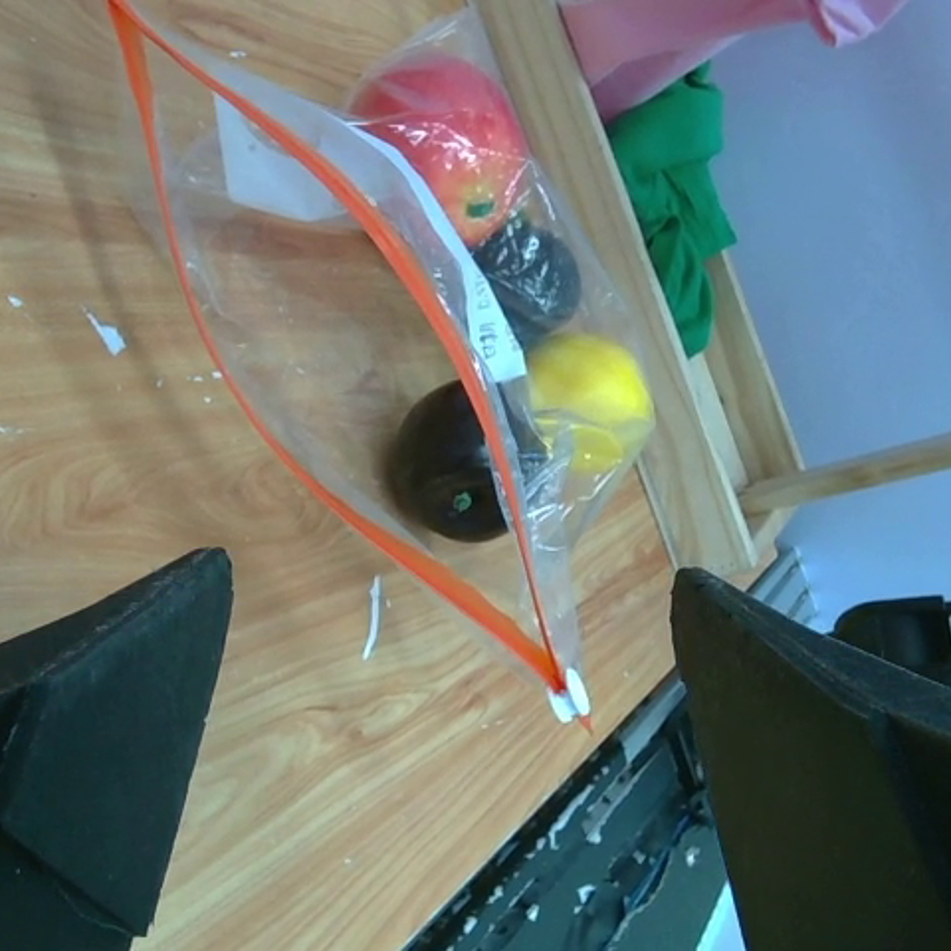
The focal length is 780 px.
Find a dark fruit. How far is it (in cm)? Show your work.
Position in the image: (529, 268)
Edges: (506, 224), (560, 325)
Apparent size = √((560 - 506)² + (325 - 224)²) = 115 px
True size ≈ 5.3 cm
Distance from the camera = focal length × true size / apparent size = 780 × 5.3 / 115 = 35.9 cm
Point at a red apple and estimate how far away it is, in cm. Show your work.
Position in the image: (432, 104)
Edges: (393, 63), (516, 203)
Apparent size = √((516 - 393)² + (203 - 63)²) = 186 px
True size ≈ 7.6 cm
Distance from the camera = focal length × true size / apparent size = 780 × 7.6 / 186 = 31.9 cm
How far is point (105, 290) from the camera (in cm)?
24.5
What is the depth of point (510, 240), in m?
0.35
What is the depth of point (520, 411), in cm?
25.8
